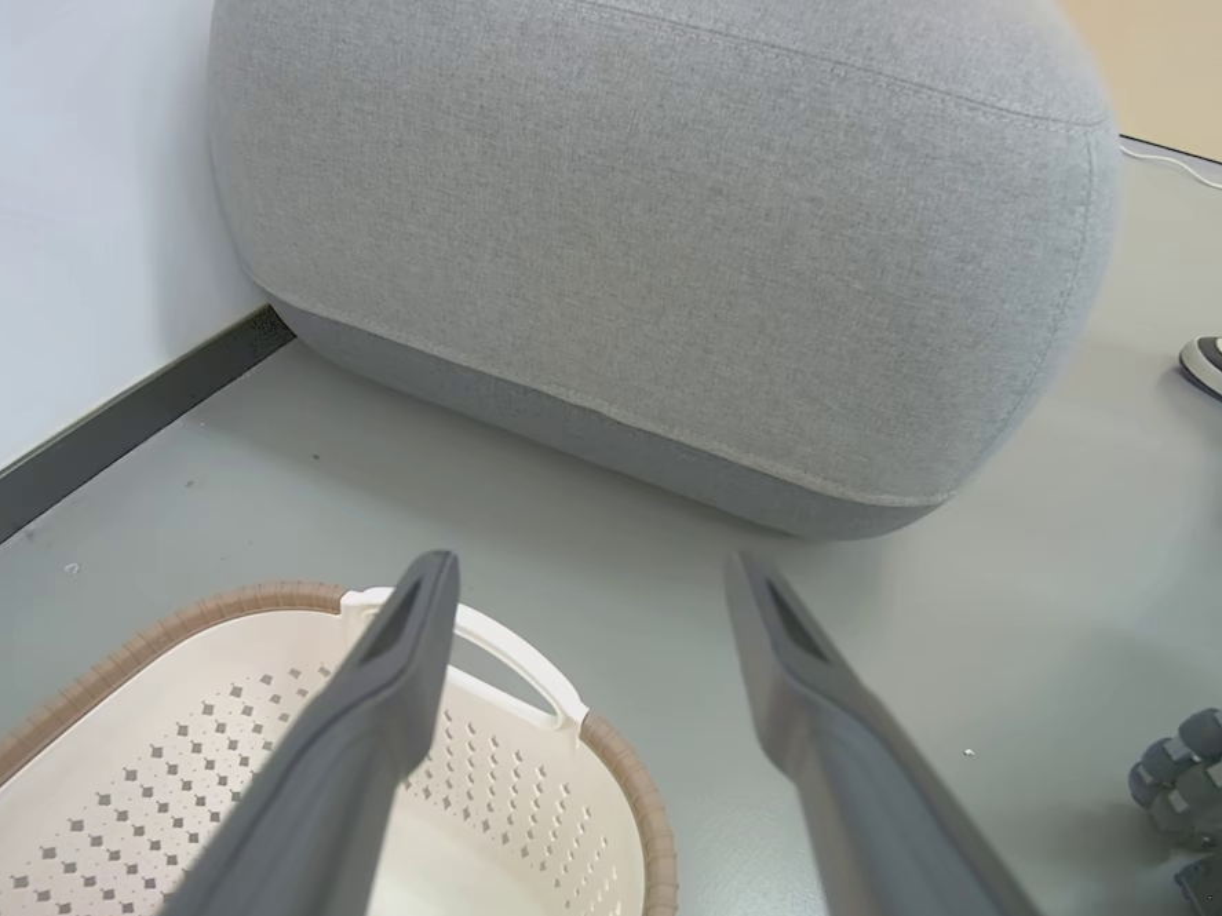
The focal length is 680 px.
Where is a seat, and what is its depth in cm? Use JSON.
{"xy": [661, 233], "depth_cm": 34.8}
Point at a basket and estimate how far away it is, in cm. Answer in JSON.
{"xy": [139, 787], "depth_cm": 26.8}
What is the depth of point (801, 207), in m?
0.317
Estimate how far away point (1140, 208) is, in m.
1.227
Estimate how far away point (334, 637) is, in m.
0.275
